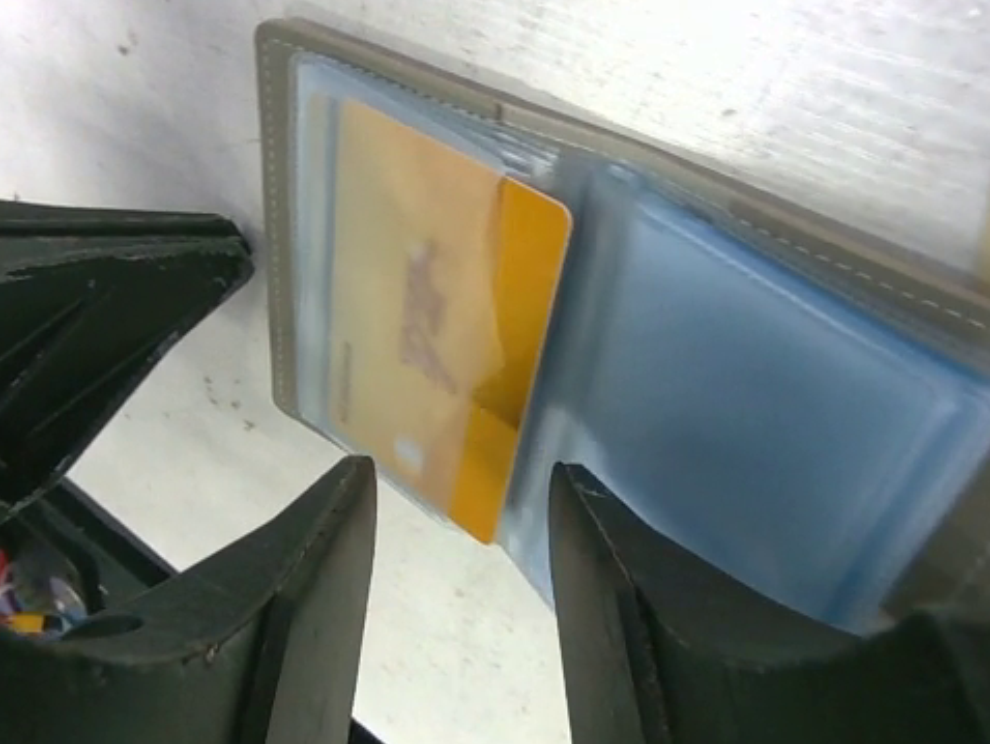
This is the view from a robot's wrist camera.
how far in front of the tool tip is the gold credit card at (450, 249), along the approach
I need it in inches. 1.4
Tell me the gap between the fingertips and the card holder at (850, 427). I need it in inches. 2.6
